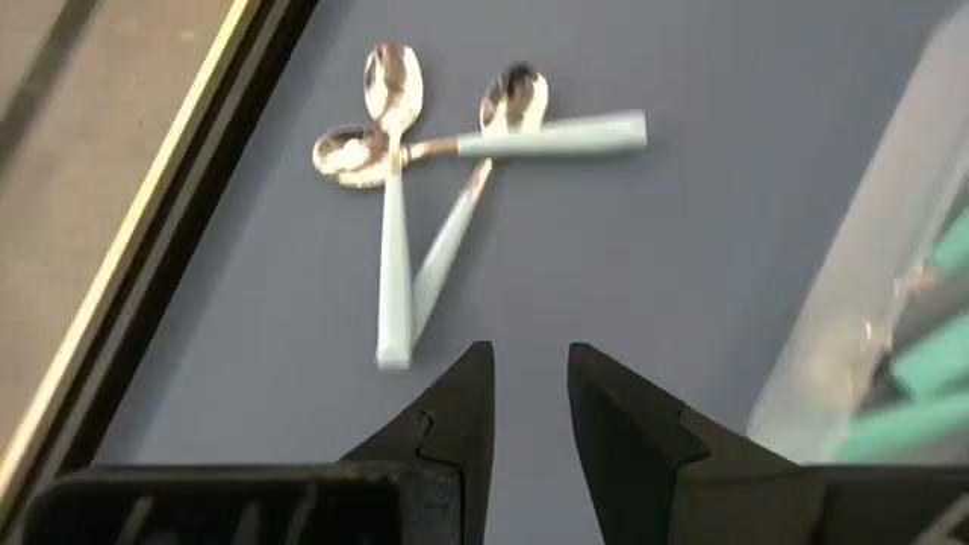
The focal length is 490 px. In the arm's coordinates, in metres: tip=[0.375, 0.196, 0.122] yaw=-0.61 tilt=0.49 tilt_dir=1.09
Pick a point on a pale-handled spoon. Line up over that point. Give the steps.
Pale-handled spoon: pixel (352, 161)
Going straight down, the gripper lands at: (529, 352)
Gap right in the image ≈ -0.086 m
Gap up in the image ≈ 0.094 m
Image right, in the arm's axes = (cos(yaw), sin(yaw)) = (cos(-0.61), sin(-0.61)) = (0.820, -0.573)
Image up, in the arm's axes = (-sin(yaw), cos(yaw)) = (0.573, 0.820)
Move = gap right × image right + gap up × image up = -0.086 × (0.820, -0.573) + 0.094 × (0.573, 0.820) = (-0.017, 0.126) m
Goal = tip + move = (0.375, 0.196) + (-0.017, 0.126) = (0.358, 0.322) m
Length of the move = √((-0.017)² + 0.126²) = 0.127 m
Lined up before the move (within 0.02 m)? 0.127 ≥ 0.02, so no
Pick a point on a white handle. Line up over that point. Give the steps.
White handle: pixel (603, 133)
Going straight down, the gripper lands at: (529, 352)
Gap right in the image ≈ 0.035 m
Gap up in the image ≈ 0.100 m
Image right, in the arm's axes = (cos(yaw), sin(yaw)) = (cos(-0.61), sin(-0.61)) = (0.820, -0.573)
Image up, in the arm's axes = (-sin(yaw), cos(yaw)) = (0.573, 0.820)
Move = gap right × image right + gap up × image up = 0.035 × (0.820, -0.573) + 0.100 × (0.573, 0.820) = (0.086, 0.062) m
Goal = tip + move = (0.375, 0.196) + (0.086, 0.062) = (0.461, 0.258) m
Length of the move = √(0.086² + 0.062²) = 0.106 m
Lined up before the move (within 0.02 m)? 0.106 ≥ 0.02, so no
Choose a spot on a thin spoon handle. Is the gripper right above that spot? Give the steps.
Thin spoon handle: pixel (439, 259)
Going straight down, the gripper lands at: (529, 352)
Gap right in the image ≈ -0.042 m
Gap up in the image ≈ 0.044 m
Image right, in the arm's axes = (cos(yaw), sin(yaw)) = (cos(-0.61), sin(-0.61)) = (0.820, -0.573)
Image up, in the arm's axes = (-sin(yaw), cos(yaw)) = (0.573, 0.820)
Move = gap right × image right + gap up × image up = -0.042 × (0.820, -0.573) + 0.044 × (0.573, 0.820) = (-0.009, 0.060) m
Goal = tip + move = (0.375, 0.196) + (-0.009, 0.060) = (0.366, 0.256) m
Length of the move = √((-0.009)² + 0.060²) = 0.061 m
Lined up (within 0.02 m)? 0.061 ≥ 0.02, so no
